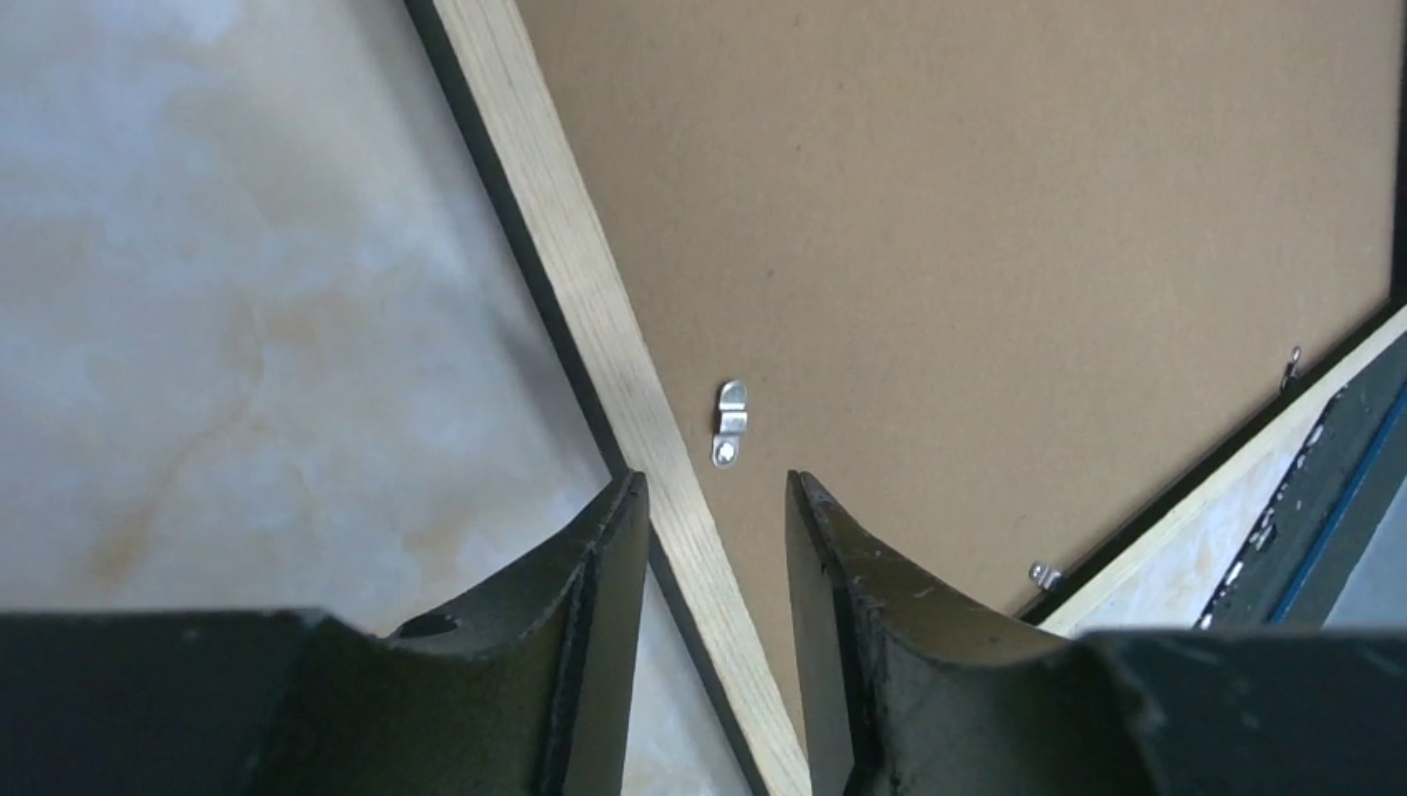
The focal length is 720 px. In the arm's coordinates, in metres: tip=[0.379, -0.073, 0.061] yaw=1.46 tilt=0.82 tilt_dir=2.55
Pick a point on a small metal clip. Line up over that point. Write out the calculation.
Small metal clip: pixel (730, 431)
Going straight down, the gripper lands at: (650, 453)
Error right in the picture ≈ 0.024 m
Error up in the picture ≈ 0.004 m
Picture right, in the arm's axes = (cos(yaw), sin(yaw)) = (cos(1.46), sin(1.46)) = (0.111, 0.994)
Picture up, in the arm's axes = (-sin(yaw), cos(yaw)) = (-0.994, 0.111)
Move = error right × picture right + error up × picture up = 0.024 × (0.111, 0.994) + 0.004 × (-0.994, 0.111) = (-0.001, 0.024) m
Goal = tip + move = (0.379, -0.073) + (-0.001, 0.024) = (0.378, -0.049) m
Length of the move = √((-0.001)² + 0.024²) = 0.024 m
Lined up already (within 0.02 m)? 0.024 ≥ 0.02, so no
